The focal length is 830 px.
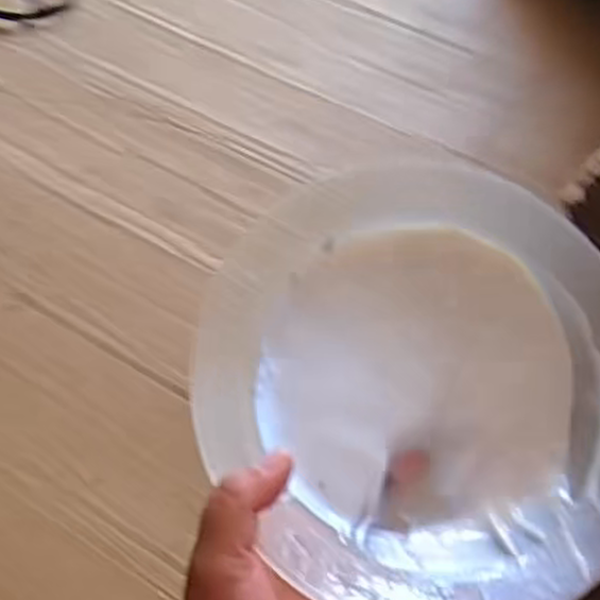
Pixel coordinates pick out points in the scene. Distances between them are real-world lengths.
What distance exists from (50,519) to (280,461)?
56.3cm

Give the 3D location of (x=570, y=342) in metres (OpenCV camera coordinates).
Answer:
(0.134, 0.022, 0.420)

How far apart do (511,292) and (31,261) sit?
0.70 m

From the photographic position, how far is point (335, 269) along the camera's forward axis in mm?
411

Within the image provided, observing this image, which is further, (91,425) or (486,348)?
(91,425)

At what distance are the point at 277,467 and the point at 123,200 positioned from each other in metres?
0.74

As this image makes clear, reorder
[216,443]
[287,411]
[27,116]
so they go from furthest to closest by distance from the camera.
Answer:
[27,116] > [287,411] > [216,443]

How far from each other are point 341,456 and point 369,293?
8.1 cm

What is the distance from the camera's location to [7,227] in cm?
99.9

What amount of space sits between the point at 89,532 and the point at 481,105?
68.4 centimetres

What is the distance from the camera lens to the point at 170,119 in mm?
1077

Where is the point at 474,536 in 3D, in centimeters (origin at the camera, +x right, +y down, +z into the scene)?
(8.1, 11.1, 39.0)

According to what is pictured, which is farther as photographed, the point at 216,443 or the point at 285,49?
the point at 285,49

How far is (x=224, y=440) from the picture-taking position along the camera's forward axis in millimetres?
360

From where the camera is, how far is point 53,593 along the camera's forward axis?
0.79 meters

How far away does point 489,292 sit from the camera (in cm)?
42.1

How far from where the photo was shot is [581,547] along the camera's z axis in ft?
1.23

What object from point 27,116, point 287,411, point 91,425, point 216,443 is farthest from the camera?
point 27,116

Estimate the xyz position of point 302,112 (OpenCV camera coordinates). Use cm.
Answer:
(0.1, -24.1, 108.1)

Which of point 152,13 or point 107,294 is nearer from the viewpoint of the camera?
point 107,294

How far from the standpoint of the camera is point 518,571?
37.0 centimetres

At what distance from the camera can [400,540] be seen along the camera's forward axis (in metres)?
0.39

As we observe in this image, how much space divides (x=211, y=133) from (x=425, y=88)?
279 mm
